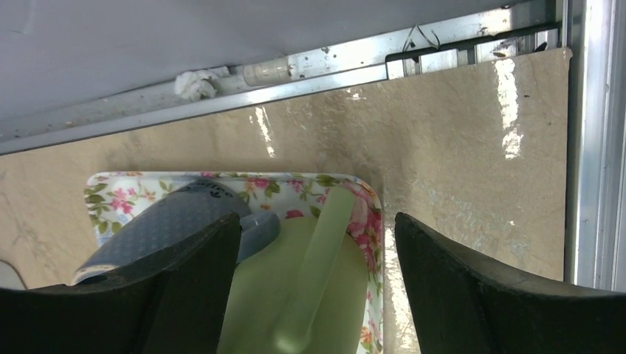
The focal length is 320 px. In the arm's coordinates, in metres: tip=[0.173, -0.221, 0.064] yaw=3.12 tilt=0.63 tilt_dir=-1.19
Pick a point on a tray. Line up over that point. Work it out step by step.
Tray: pixel (120, 192)
Where the gripper would land: (314, 238)
Gap right in the image ~ -0.166 m
Gap up in the image ~ -0.005 m (measured in the arm's xy plane; from this camera angle, the point appears above the landing spot)
Image right, in the arm's axes = (cos(yaw), sin(yaw)) = (cos(3.12), sin(3.12)) = (-1.000, 0.022)
Image up, in the arm's axes = (-sin(yaw), cos(yaw)) = (-0.022, -1.000)
Move = gap right * image right + gap up * image up = -0.166 * (-1.000, 0.022) + (-0.005) * (-0.022, -1.000) = (0.166, 0.001) m
New position = tip + move = (0.173, -0.221) + (0.166, 0.001) = (0.339, -0.220) m
Distance to move = sqrt(0.166**2 + 0.001**2) = 0.166 m
Already lined up (within 0.02 m)? 0.166 >= 0.02, so no
